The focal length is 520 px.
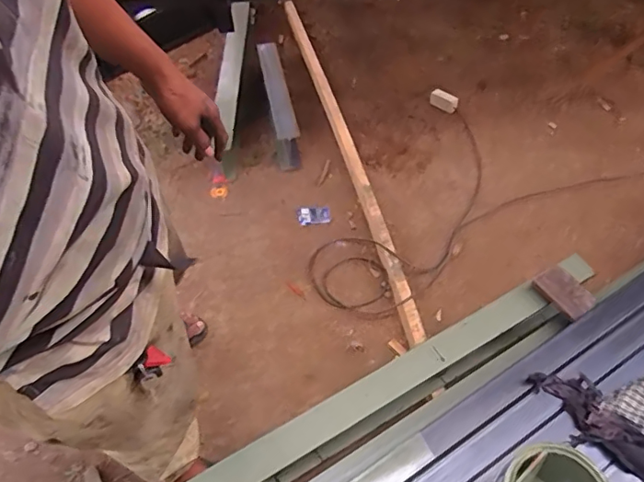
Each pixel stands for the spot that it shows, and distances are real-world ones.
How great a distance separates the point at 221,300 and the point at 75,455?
0.523m

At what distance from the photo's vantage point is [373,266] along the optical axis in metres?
1.614

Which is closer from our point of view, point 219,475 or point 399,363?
point 219,475

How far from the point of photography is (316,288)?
156.1 cm

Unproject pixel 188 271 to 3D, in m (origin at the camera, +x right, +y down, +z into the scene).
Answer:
(-0.398, 0.092, 1.560)

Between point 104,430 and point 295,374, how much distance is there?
0.807 meters

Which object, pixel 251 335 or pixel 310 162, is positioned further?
pixel 310 162

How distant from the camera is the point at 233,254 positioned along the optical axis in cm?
161.3

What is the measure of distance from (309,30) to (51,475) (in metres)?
1.992

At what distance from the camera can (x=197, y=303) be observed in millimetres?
1513

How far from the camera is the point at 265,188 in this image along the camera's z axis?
1.837 meters

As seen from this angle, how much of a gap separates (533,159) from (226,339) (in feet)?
4.236

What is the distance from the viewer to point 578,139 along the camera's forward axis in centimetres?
200.2

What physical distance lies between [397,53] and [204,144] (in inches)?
73.66

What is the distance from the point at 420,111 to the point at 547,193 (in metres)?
0.582

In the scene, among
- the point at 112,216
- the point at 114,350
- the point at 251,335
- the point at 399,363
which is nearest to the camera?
the point at 112,216

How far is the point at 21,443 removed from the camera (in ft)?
4.219

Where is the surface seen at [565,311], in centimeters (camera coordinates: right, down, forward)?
(57.6, 16.7, 124.0)

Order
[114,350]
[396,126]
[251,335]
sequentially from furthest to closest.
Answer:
[396,126] > [251,335] > [114,350]

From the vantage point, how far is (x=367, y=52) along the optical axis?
2.417 m

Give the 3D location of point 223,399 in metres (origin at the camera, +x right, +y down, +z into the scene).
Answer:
(-0.259, 0.416, 1.374)

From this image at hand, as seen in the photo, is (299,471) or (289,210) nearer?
(299,471)

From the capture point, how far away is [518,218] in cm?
160.5
